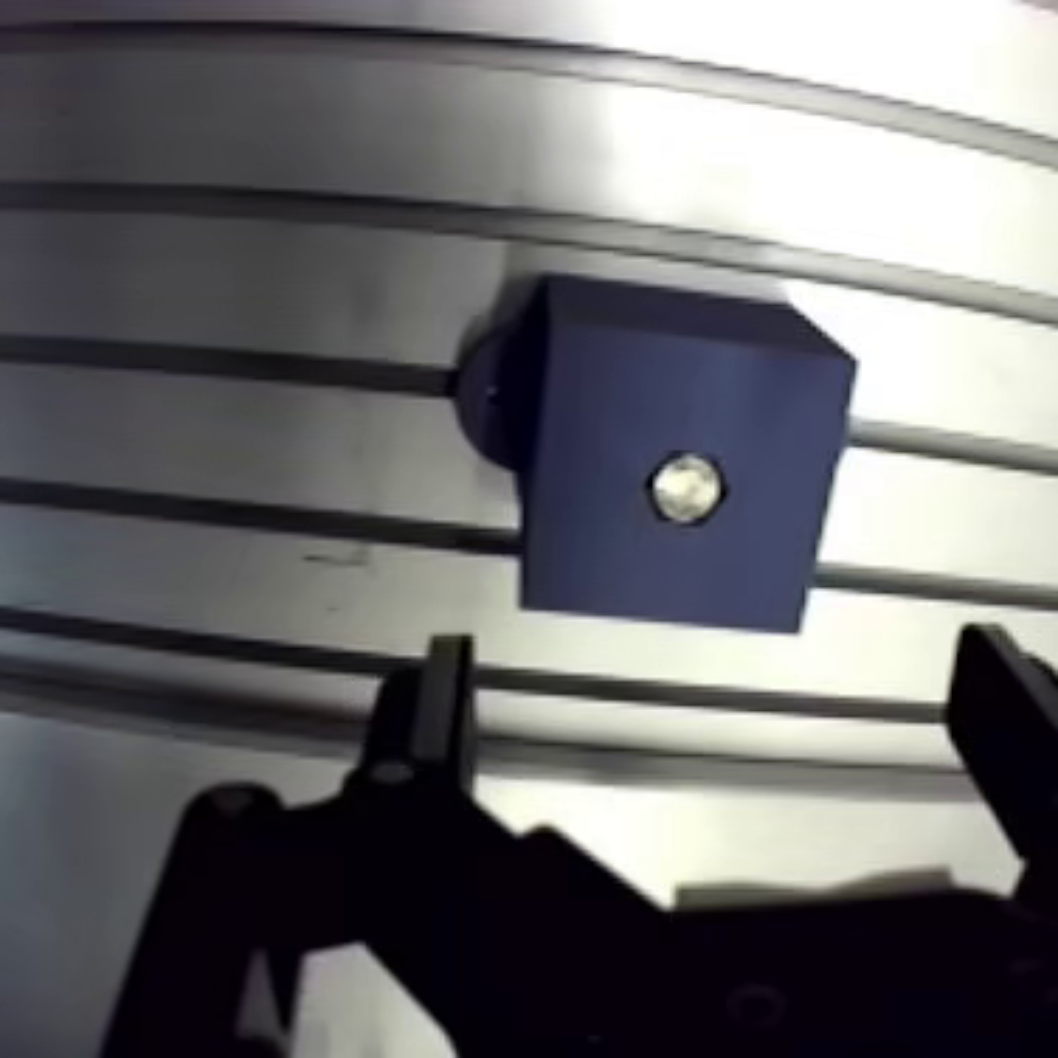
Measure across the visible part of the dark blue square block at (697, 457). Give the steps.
True span ≈ 7.4 cm
Opposite edges: (532, 441), (831, 470)
Span in pixels = √((831 - 532)² + (470 - 441)²) = 300 px
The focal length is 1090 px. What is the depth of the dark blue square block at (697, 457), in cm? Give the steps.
Depth = focal length · true span / span in pixels = 1090 · 7.4 / 300 = 26.9 cm
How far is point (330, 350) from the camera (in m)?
0.316
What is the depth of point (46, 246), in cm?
30.2
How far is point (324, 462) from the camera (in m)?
0.331
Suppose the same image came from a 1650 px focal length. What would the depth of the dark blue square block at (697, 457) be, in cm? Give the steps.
Depth = focal length · true span / span in pixels = 1650 · 7.4 / 300 = 40.7 cm
